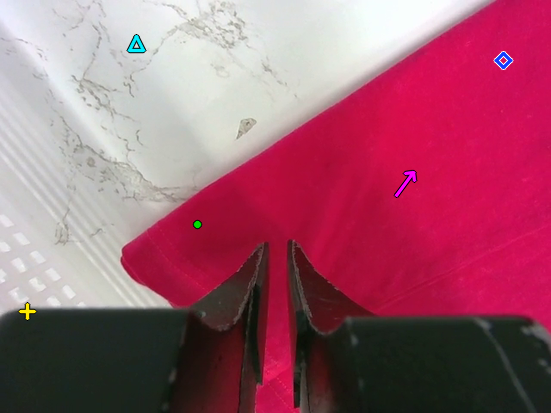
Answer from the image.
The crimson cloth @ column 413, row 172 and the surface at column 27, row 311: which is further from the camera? The crimson cloth @ column 413, row 172 is deeper.
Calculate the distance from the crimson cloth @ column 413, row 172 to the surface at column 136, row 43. Around 13.7 centimeters.
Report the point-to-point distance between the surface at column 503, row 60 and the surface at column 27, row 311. I get 17.6 centimeters.
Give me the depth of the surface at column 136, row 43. The camera is 14.8 centimeters from the surface at column 136, row 43.
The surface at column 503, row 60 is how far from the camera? 14.0 centimeters.
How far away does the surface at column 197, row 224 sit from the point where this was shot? I'd estimate 16.2 centimeters.
